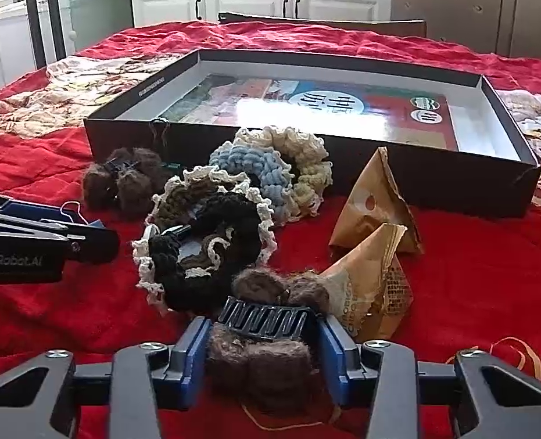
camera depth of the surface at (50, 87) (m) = 0.511
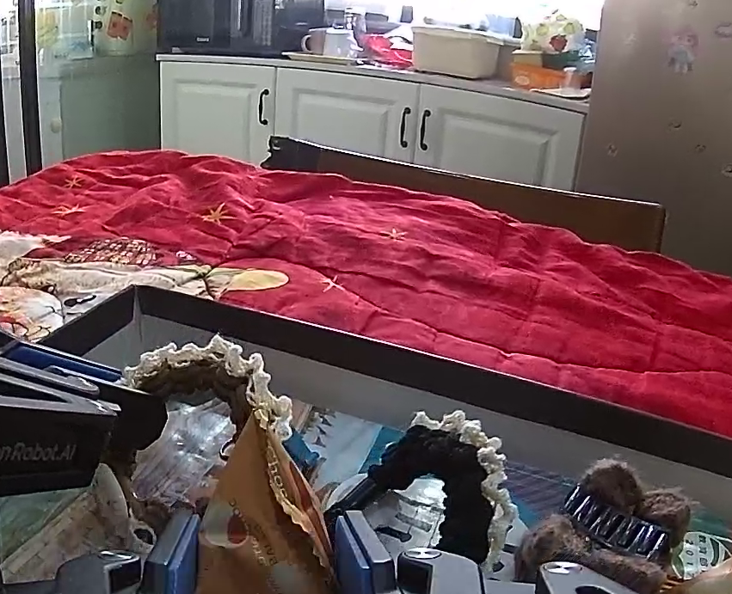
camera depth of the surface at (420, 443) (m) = 0.192
